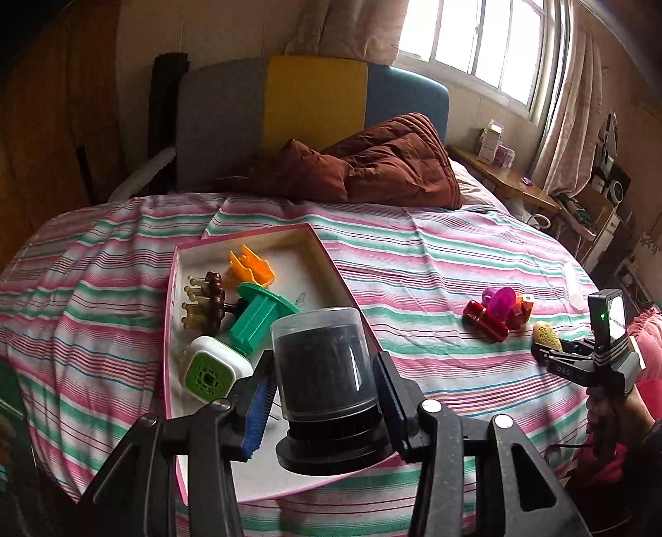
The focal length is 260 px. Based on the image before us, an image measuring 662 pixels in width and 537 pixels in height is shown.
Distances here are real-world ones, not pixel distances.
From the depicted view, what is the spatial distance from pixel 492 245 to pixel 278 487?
544 millimetres

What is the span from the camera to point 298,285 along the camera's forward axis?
0.299m

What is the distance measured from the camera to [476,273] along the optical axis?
374mm

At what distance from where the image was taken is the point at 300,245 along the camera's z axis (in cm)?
34.6

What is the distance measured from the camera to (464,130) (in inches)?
41.72

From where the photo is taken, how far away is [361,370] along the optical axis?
9.5 cm

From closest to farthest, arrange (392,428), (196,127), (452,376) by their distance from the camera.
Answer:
1. (392,428)
2. (452,376)
3. (196,127)

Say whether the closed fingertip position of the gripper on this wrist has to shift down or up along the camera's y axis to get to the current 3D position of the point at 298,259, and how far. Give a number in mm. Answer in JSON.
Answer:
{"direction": "up", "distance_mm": 72}

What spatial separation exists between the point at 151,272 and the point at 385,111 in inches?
37.29

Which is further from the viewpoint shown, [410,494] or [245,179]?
[245,179]

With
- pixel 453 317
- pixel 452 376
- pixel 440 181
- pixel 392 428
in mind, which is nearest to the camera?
pixel 392 428

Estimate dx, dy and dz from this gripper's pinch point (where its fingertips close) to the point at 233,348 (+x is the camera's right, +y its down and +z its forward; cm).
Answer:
(-8.0, 1.8, 7.9)

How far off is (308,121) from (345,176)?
0.542 meters

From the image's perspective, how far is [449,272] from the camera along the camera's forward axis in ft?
1.194

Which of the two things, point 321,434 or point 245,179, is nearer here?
point 321,434

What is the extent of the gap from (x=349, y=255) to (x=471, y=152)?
4.239 ft

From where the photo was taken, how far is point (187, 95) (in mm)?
673

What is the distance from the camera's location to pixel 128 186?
54.8cm

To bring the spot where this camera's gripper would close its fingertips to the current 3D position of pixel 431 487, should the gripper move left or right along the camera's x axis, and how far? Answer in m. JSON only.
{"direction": "right", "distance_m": 0.025}

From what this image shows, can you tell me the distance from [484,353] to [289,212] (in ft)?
1.215

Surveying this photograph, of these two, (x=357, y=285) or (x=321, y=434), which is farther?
(x=357, y=285)

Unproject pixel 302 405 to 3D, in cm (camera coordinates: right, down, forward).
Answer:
(-0.9, 4.5, 9.0)

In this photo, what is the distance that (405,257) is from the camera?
14.59 inches

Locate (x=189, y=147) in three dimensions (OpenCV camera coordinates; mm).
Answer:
(-542, -563, 797)

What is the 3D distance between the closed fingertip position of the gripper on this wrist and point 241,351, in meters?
0.111

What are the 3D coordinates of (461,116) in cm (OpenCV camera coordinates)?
(74.6, -94.3, 100.5)
